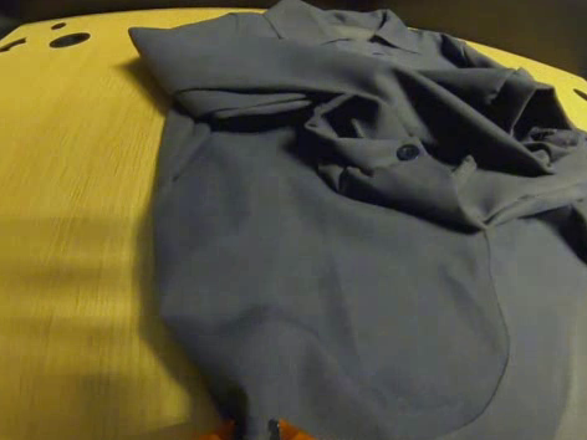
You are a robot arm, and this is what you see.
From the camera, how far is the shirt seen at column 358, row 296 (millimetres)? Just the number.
195

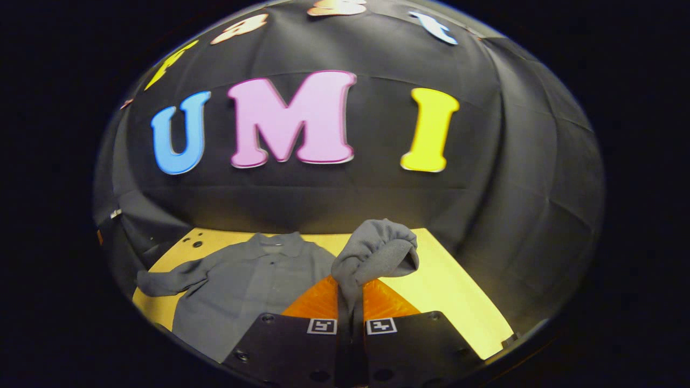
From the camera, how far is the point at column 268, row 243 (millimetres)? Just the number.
579

